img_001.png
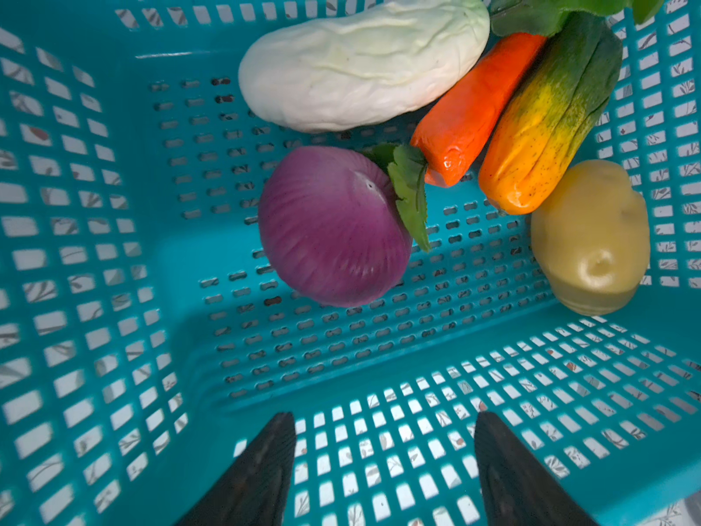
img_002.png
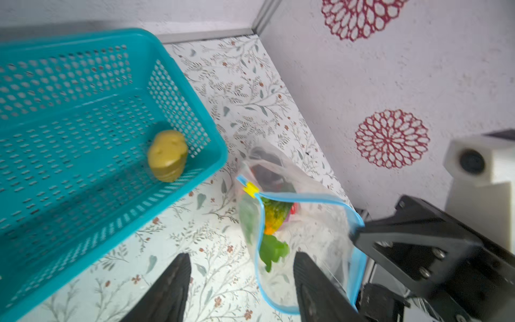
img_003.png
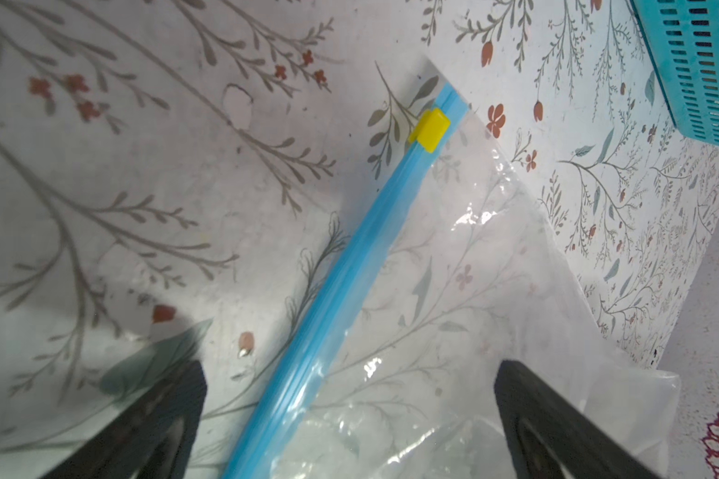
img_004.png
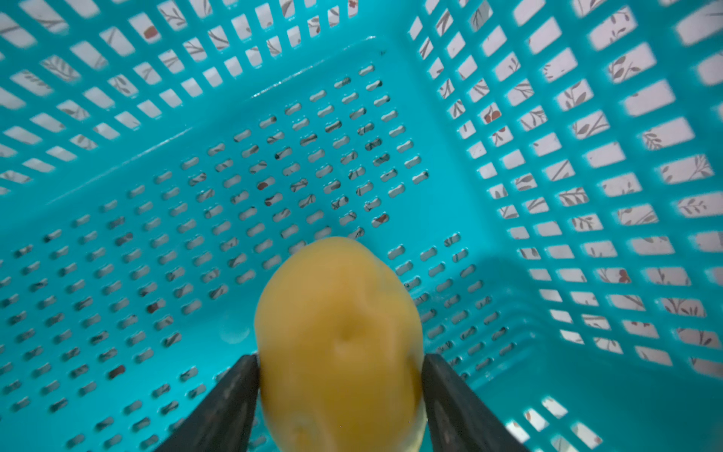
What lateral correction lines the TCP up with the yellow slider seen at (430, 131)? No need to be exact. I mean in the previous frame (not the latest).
33 mm to the right or so.
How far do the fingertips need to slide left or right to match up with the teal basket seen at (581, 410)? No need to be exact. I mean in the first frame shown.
Best guess: 99 mm to the right.
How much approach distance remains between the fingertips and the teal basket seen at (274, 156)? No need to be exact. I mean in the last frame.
That'd be 74 mm.
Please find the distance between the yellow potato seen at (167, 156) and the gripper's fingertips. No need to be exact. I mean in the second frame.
Close to 268 mm.
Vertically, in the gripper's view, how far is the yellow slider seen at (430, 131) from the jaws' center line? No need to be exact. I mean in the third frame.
Roughly 55 mm up.
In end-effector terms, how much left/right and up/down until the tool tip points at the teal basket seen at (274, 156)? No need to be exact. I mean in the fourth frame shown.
Translate 33 mm to the left and 57 mm up.
